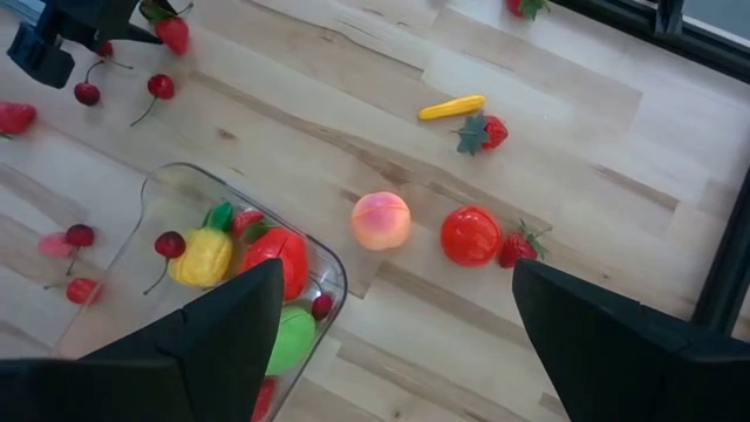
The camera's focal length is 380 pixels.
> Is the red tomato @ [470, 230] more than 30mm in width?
yes
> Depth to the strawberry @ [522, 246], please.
about 337mm
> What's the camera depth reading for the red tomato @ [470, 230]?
about 331mm
